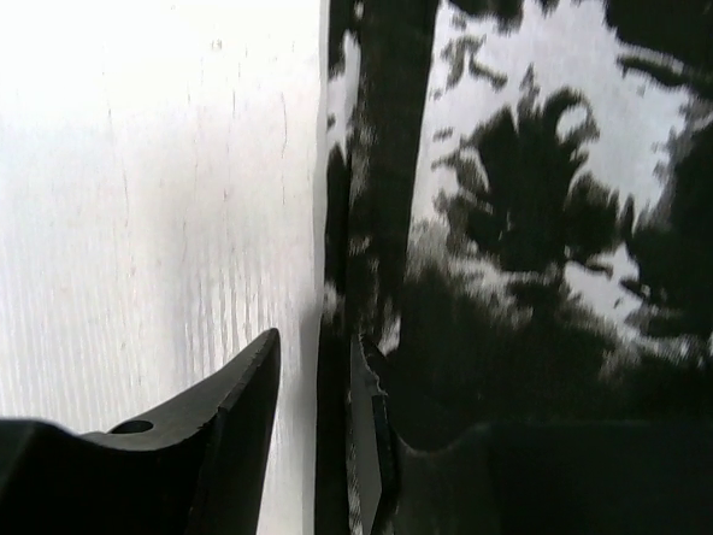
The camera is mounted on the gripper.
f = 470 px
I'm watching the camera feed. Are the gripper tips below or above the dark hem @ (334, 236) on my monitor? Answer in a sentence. In the 2D image, the gripper tips are below the dark hem @ (334, 236).
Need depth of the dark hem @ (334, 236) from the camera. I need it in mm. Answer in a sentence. The distance between the camera and the dark hem @ (334, 236) comes out to 164 millimeters.
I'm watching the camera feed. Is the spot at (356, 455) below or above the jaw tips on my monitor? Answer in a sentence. The spot at (356, 455) appears below the jaw tips in the picture.
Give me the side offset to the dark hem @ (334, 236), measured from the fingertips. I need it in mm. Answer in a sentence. Relative to the jaws, the side-to-side position of the dark hem @ (334, 236) is 6 millimeters right.
